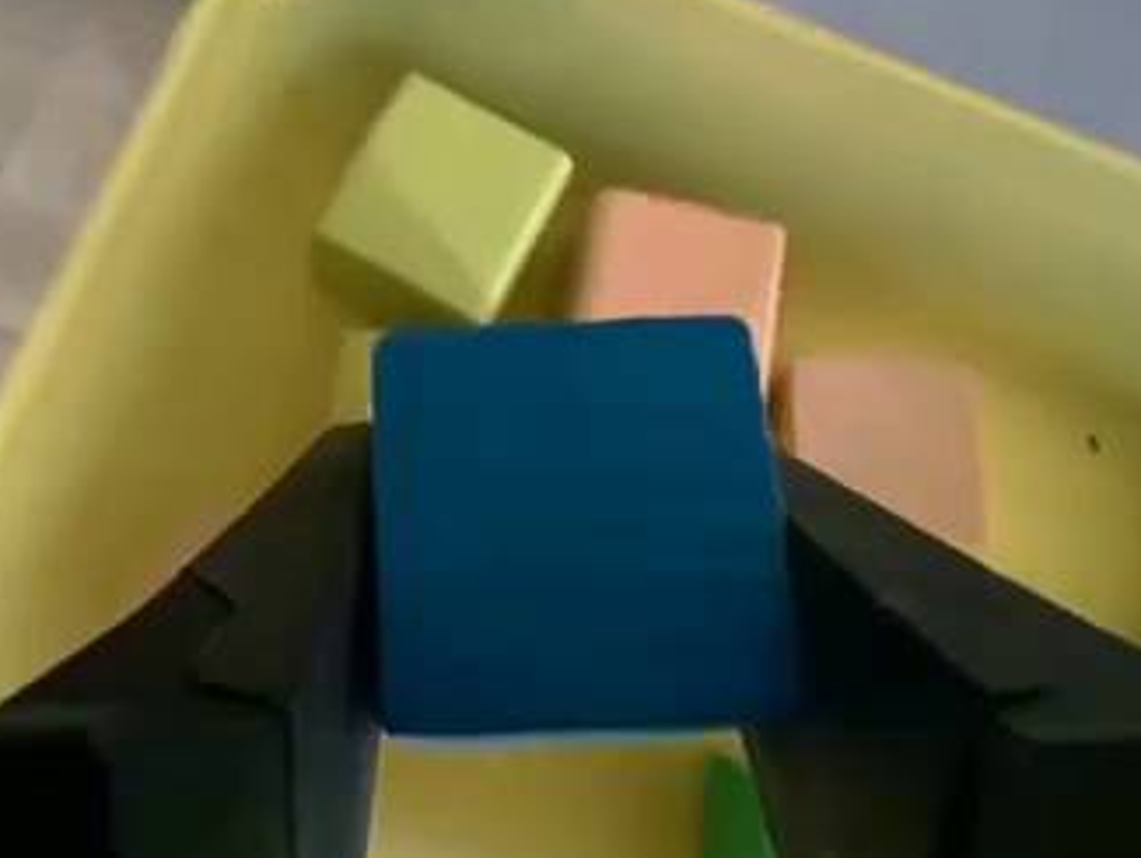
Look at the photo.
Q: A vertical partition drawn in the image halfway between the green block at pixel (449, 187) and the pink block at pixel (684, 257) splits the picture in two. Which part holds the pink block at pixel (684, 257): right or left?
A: Right
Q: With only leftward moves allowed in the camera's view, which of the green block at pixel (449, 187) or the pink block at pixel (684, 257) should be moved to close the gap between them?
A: The pink block
